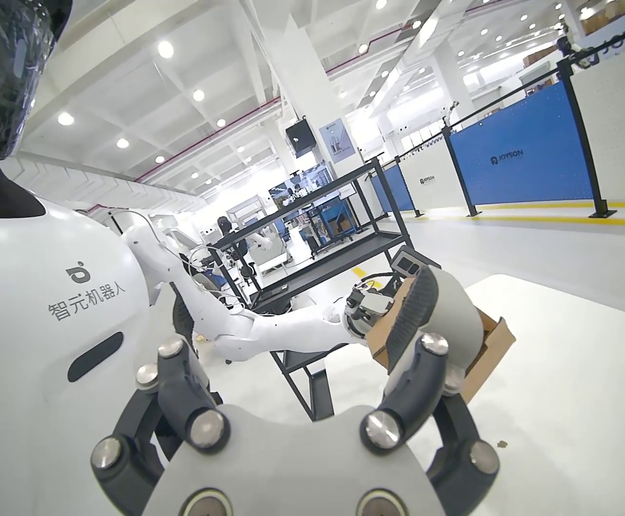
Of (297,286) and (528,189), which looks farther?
(528,189)

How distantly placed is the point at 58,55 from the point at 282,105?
3862 mm

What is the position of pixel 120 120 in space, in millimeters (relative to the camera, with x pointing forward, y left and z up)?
(4255, 3453, 2458)

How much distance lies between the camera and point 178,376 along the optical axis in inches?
2.87

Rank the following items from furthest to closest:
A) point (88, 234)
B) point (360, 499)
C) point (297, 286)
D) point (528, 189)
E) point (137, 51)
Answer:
point (137, 51)
point (528, 189)
point (297, 286)
point (88, 234)
point (360, 499)

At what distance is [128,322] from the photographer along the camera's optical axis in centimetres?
26.1

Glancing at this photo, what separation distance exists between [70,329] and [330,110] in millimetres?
3992

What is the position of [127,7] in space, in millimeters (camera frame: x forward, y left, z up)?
(3007, 2541, 3523)

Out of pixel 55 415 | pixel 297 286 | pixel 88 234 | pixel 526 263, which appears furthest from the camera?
pixel 526 263

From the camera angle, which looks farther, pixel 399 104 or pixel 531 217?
pixel 399 104

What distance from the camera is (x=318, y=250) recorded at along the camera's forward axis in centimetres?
368.7

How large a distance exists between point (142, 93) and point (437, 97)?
19.347ft

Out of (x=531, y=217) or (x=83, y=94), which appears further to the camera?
(x=83, y=94)

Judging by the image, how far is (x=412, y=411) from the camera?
6.0 centimetres

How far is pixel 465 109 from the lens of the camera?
14.835 feet

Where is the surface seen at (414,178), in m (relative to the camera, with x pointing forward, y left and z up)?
(2.930, -1.384, 0.916)

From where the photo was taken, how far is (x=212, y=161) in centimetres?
606.2

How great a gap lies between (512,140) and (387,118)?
4.12m

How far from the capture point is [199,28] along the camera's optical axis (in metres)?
3.62

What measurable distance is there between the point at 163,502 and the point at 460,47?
6.96 meters

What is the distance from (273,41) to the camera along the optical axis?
3.31m

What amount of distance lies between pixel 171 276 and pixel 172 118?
224.93 inches

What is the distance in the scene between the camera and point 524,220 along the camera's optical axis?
1.87 m
